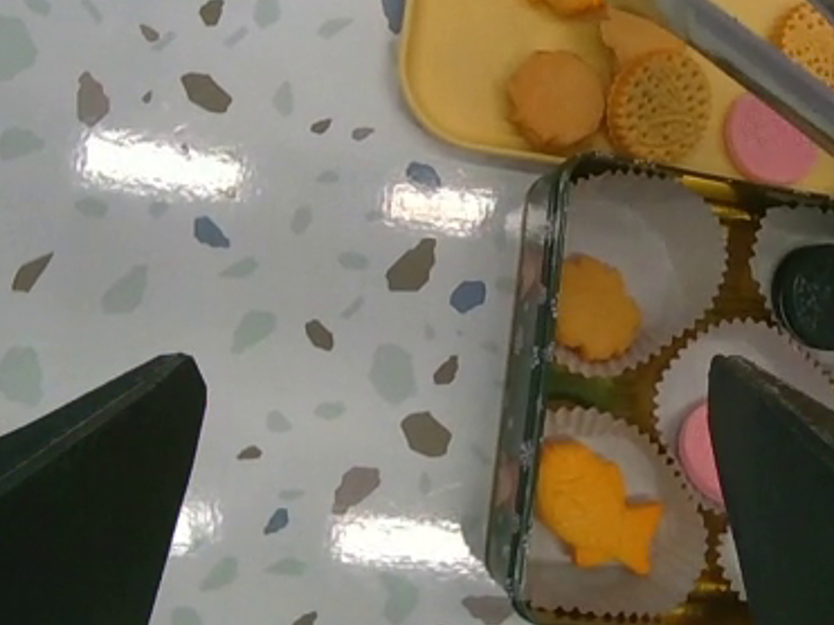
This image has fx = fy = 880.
<question>Is the pixel column number of the fish cookie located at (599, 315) higher than that of the image's centre column?</question>
<answer>yes</answer>
<question>Pulling the fish cookie to centre it in the picture: is the trailing edge its left or right side?</question>
<answer>right</answer>
